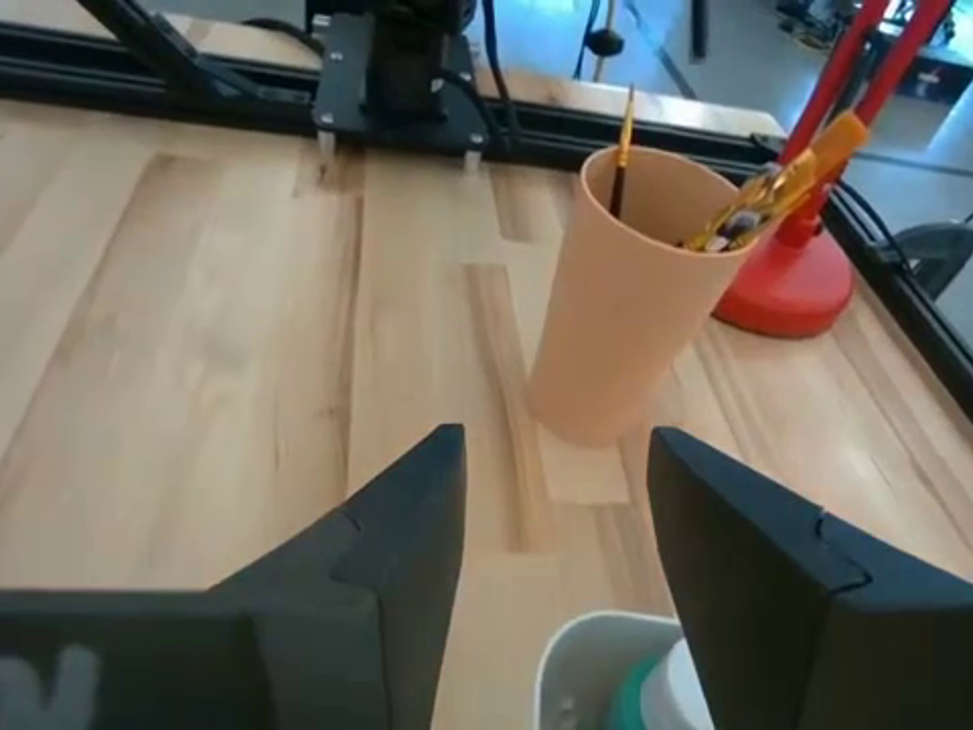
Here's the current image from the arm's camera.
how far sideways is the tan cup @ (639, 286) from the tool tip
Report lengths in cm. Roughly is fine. right: 4 cm
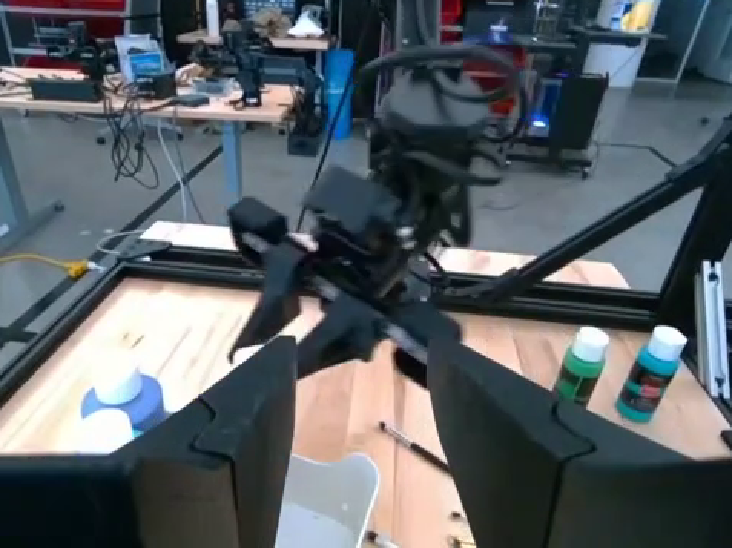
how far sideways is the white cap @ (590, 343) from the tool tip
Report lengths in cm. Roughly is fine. right: 23 cm
